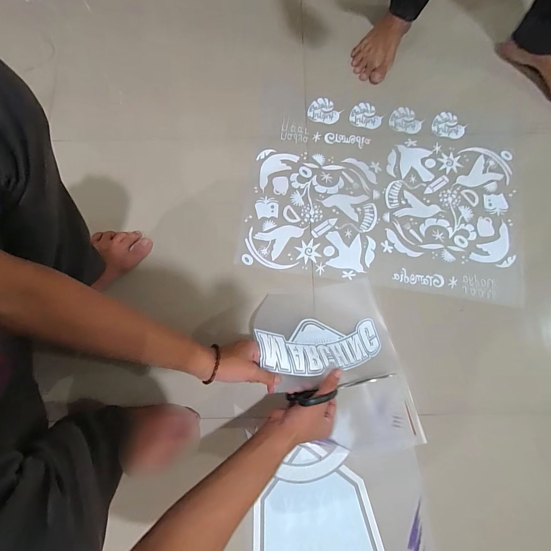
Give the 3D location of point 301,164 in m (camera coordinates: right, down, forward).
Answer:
(0.058, -0.249, 0.659)

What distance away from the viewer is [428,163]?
658 mm

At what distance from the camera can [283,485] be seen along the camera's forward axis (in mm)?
535

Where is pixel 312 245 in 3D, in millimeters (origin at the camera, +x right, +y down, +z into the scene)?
(78, -63, 625)

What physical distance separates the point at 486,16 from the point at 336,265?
743 mm

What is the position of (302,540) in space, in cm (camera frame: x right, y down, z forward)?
(4.8, 46.5, 51.7)

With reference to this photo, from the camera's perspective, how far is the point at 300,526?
0.520 meters

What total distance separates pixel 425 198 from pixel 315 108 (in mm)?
324

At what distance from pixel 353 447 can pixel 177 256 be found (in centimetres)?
50.9

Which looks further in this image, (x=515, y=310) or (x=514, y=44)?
(x=514, y=44)

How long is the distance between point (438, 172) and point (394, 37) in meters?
0.321

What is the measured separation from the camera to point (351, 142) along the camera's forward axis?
0.671m

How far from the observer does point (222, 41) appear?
3.019 ft

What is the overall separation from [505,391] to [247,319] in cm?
51.8

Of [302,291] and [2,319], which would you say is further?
[302,291]

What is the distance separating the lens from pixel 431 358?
639mm

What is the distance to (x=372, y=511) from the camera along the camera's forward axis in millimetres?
531

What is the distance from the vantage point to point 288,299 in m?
0.603

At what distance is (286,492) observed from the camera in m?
0.532

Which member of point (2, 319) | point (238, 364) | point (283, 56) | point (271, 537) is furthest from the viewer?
point (283, 56)

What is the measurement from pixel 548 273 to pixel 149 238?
0.834m

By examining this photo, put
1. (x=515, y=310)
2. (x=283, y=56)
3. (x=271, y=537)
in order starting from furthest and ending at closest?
(x=283, y=56), (x=515, y=310), (x=271, y=537)

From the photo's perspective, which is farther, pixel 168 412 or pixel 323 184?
pixel 323 184
